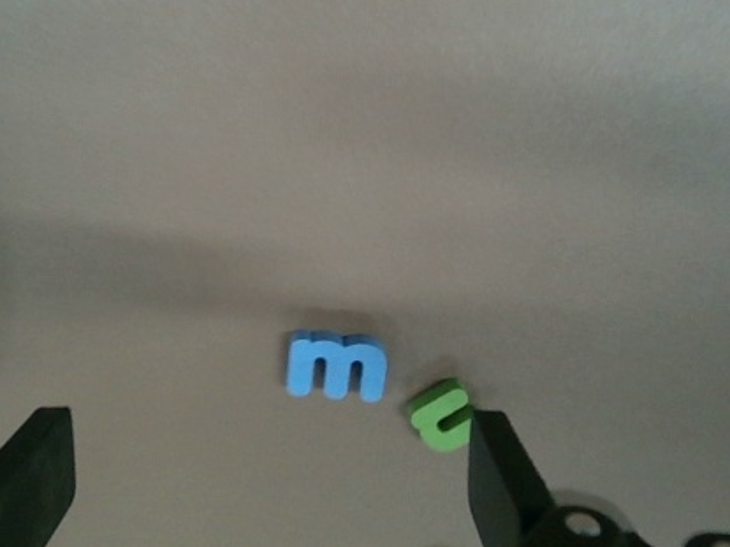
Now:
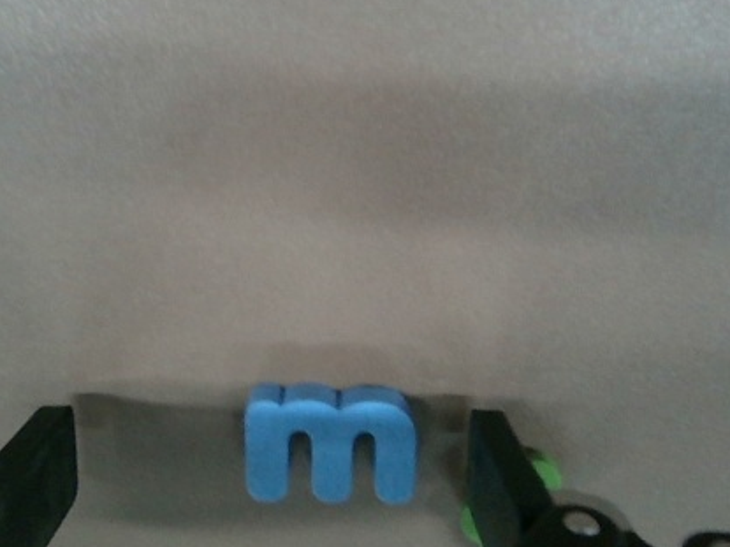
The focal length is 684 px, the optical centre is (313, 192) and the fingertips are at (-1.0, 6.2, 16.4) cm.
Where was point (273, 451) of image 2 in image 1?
[305, 367]
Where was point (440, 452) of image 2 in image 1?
[400, 376]
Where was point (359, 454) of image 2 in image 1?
[353, 372]
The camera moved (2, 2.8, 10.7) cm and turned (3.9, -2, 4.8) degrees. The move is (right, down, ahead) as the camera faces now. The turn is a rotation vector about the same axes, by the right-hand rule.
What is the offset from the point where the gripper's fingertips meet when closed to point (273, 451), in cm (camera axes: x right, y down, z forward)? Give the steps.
In image 1: (305, 367)
Lens distortion: small
With the camera's turn undone = (305, 367) rotated by (-3.9, 2, -4.8) degrees = (346, 417)
Disparity in x = 346 - 273 = 73 px
Pixels from centre = 346 - 313 = 33 px
Depth = (focal length * move right - pixels from centre * move ahead) / disparity = (684 * 2 - 33 * 10.7) / 73 = (1368 - 353.1) / 73 = 1014.9 / 73 = 13.9 cm
Right of the camera = (x - centre x) * depth / focal length = (273 - 313) * 13.9 / 684 = -0.8 cm
Down from the camera = (y - centre y) * depth / focal length = (451 - 192) * 13.9 / 684 = 5.3 cm
From the fingertips = (right, down, depth) - fingertips = (-0.8, 5.3, 13.9) - (-1.0, 6.2, 16.4) = (0.2, -0.9, -2.5) cm
If I closed now, would that point be between the fingertips? maybe
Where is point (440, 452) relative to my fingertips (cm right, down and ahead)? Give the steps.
In image 1: (400, 376)
Lens distortion: small
With the camera's turn undone = (400, 376) rotated by (-3.9, 2, -4.8) degrees = (444, 419)
Disparity in y = 419 - 452 = -33 px
Pixels from centre = 419 - 192 = 227 px
Depth = (focal length * move down - pixels from centre * move ahead) / disparity = (684 * 2.8 - 227 * 10.7) / (-33) = (1915.2 - 2428.9) / (-33) = -513.7 / (-33) = 15.6 cm
Right of the camera = (x - centre x) * depth / focal length = (440 - 313) * 15.6 / 684 = 2.9 cm
Down from the camera = (y - centre y) * depth / focal length = (452 - 192) * 15.6 / 684 = 5.9 cm
From the fingertips = (right, down, depth) - fingertips = (2.9, 5.9, 15.6) - (-1.0, 6.2, 16.4) = (3.9, -0.3, -0.8) cm
If I closed now, would that point be between the fingertips? maybe
